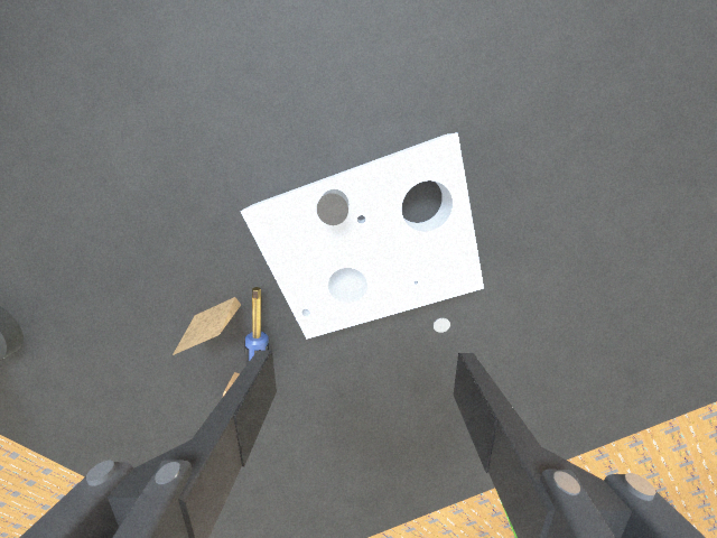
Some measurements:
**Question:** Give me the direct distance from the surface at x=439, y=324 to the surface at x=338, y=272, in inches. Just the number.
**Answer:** 5.4

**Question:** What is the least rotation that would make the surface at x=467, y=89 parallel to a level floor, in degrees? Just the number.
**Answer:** 0

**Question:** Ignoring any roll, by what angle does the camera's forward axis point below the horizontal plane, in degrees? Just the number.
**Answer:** 66

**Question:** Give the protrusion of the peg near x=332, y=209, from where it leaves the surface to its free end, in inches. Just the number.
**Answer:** 0.9

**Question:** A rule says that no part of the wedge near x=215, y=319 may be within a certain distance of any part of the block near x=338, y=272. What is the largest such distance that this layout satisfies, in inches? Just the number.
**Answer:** 2.6

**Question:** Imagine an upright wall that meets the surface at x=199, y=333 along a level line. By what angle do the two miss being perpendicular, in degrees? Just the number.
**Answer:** 78

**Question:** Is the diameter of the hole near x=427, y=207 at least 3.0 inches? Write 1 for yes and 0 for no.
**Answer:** 0

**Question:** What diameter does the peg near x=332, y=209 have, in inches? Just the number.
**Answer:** 1.0

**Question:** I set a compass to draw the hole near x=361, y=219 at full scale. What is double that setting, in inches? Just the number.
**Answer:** 0.3

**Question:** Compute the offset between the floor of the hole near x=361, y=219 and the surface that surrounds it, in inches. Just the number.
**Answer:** 0.5

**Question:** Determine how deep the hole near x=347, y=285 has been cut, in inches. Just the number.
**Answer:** 0.9

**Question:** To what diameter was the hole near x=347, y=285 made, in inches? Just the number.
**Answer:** 1.5

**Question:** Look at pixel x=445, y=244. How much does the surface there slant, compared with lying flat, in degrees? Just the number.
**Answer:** 0

